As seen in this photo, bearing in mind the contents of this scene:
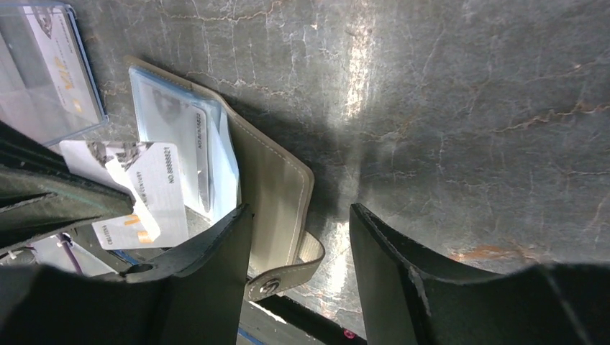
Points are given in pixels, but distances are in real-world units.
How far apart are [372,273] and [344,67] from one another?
0.277ft

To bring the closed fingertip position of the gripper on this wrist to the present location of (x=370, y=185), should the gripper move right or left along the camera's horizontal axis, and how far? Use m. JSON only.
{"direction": "right", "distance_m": 0.034}

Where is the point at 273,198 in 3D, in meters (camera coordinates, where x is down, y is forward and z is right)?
(0.014, 0.181, -0.017)

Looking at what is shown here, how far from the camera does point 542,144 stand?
10.8 centimetres

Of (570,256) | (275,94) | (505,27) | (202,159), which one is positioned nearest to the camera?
(505,27)

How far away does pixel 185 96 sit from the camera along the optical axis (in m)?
0.178

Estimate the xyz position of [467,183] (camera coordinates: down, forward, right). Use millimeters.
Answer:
(4, 127, 68)

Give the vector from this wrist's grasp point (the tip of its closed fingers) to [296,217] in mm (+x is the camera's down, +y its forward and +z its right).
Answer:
(8, 28, -3)

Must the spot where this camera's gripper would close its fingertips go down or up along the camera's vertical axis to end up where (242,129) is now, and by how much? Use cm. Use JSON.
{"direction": "up", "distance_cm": 4.2}

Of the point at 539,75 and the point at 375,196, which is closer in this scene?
the point at 539,75

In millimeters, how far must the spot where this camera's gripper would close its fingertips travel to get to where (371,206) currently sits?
37

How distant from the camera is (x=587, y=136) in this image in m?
0.100

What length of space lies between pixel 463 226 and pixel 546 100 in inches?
2.36

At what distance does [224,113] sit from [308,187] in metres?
0.063

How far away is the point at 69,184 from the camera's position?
0.157 m

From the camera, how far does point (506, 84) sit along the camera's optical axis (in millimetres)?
105

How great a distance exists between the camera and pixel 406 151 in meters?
0.135

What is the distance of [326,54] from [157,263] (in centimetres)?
10.4

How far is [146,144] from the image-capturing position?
0.160 meters

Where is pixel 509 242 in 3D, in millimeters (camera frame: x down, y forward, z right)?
(29, 129, 87)

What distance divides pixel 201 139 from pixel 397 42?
121mm

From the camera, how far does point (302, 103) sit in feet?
0.497

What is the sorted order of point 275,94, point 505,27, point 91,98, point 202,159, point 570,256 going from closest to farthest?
1. point 505,27
2. point 570,256
3. point 275,94
4. point 202,159
5. point 91,98

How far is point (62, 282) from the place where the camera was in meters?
0.035

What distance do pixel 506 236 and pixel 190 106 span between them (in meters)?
0.170

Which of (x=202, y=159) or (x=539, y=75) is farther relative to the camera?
(x=202, y=159)
